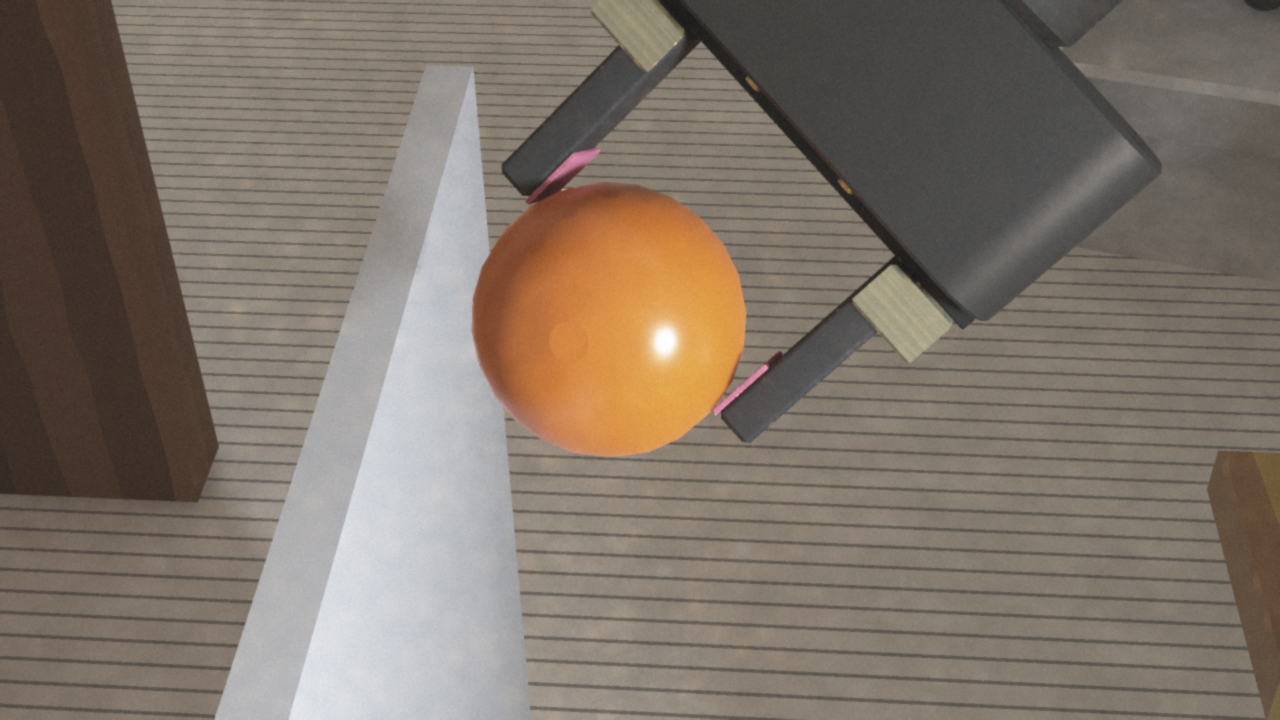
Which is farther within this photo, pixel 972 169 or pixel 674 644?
pixel 674 644

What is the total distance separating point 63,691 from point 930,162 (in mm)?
1267

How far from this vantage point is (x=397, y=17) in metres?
2.374

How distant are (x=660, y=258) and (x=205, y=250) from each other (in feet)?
5.350

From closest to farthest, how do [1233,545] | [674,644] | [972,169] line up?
[972,169], [1233,545], [674,644]

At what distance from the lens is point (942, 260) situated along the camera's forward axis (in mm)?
405

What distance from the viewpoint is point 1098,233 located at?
76.50 inches

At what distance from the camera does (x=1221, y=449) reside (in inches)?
66.59

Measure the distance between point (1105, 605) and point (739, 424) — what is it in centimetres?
118.6

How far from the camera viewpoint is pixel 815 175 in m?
2.066

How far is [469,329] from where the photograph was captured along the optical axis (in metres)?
0.725

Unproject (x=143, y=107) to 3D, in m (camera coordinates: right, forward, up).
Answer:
(-0.647, 2.204, 0.329)

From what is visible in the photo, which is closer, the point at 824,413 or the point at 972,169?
the point at 972,169

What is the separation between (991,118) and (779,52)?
5.3 centimetres

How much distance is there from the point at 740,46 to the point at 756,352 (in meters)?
1.410

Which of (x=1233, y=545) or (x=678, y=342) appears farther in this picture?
(x=1233, y=545)

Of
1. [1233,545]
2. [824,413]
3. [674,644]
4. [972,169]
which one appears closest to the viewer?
[972,169]

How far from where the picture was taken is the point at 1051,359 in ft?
5.903

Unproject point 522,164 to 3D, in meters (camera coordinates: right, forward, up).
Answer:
(-0.031, 0.444, 0.051)

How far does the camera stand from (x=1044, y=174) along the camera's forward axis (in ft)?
1.296

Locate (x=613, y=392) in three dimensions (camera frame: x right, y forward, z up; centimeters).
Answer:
(-0.7, 42.1, -0.8)

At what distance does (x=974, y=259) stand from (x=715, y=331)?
67mm

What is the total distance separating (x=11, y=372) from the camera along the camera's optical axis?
155.3cm
